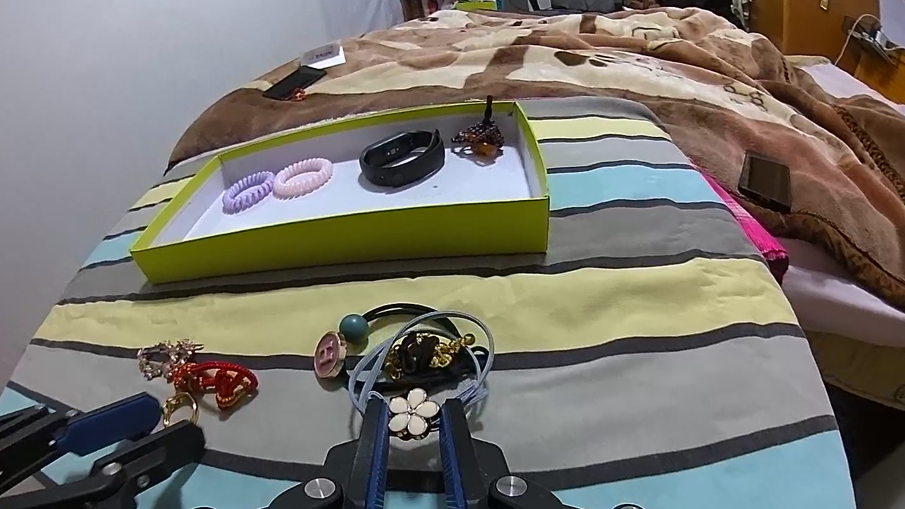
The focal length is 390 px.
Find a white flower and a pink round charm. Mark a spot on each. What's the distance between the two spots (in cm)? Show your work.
White flower: pixel (411, 413), depth ≈ 12.6 cm
Pink round charm: pixel (329, 356), depth ≈ 16.2 cm
Gap in the image plane ≈ 3.7 cm
Depth gap = 16.2 − 12.6 = 3.6 cm
Distance = √(gap in the image plane² + depth gap²) = √(3.7² + 3.6²) = 5.2 cm
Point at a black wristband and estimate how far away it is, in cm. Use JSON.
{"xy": [379, 157], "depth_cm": 27.9}
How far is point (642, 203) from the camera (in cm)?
20.0
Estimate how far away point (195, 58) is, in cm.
117.7
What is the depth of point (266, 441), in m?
0.148
